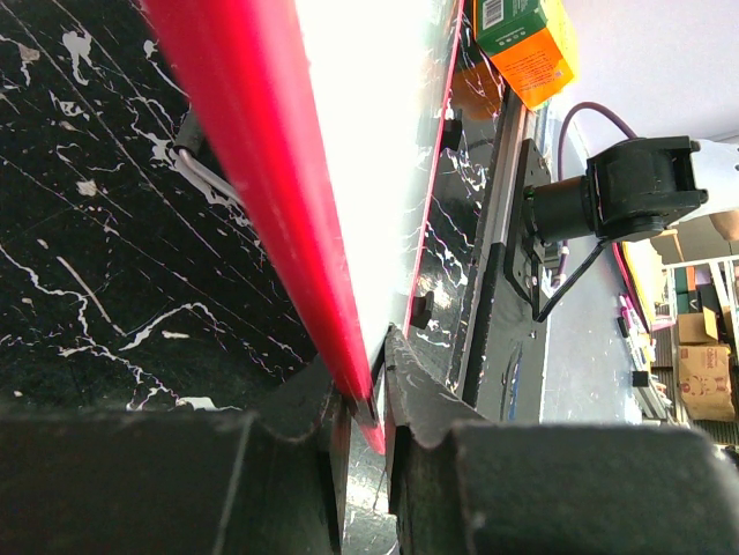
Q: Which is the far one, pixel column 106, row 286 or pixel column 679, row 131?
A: pixel column 679, row 131
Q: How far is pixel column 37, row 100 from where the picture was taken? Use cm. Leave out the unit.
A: 15.8
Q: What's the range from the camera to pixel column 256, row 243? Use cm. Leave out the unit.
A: 22.1
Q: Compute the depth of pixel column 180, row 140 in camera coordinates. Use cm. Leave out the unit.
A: 19.6
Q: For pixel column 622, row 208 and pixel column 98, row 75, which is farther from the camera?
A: pixel column 622, row 208
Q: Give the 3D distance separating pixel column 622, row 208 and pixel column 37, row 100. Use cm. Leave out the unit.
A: 41.7
